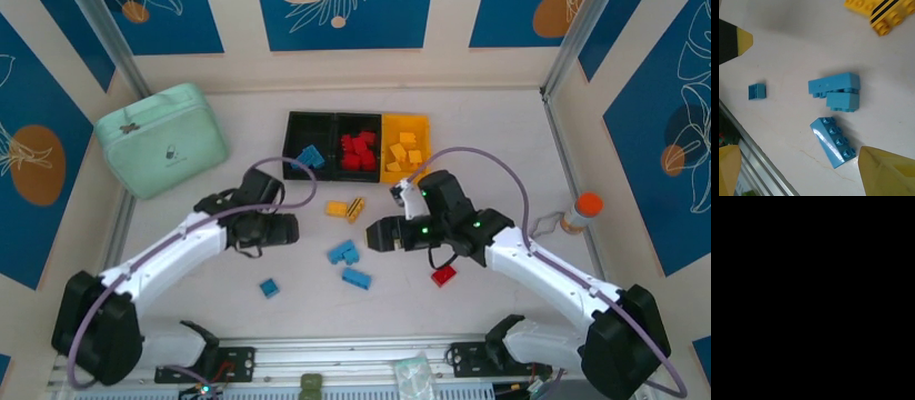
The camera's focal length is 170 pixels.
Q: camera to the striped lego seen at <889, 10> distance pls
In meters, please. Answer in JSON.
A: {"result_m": 0.176}
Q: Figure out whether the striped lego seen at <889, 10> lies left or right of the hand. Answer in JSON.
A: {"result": "right"}
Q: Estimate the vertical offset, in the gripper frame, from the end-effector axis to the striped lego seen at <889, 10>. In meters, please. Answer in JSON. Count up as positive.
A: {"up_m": 0.073}
